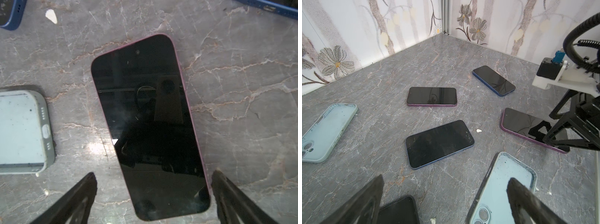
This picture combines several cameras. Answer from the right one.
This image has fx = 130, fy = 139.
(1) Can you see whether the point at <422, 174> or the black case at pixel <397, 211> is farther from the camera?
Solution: the point at <422, 174>
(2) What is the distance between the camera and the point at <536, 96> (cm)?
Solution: ~40.2 cm
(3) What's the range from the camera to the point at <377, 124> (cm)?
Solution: ~30.8 cm
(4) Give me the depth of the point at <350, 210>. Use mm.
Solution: ~61 mm
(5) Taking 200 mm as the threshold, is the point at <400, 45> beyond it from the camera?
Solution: yes
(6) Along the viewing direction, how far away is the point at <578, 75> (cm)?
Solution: ~21.8 cm
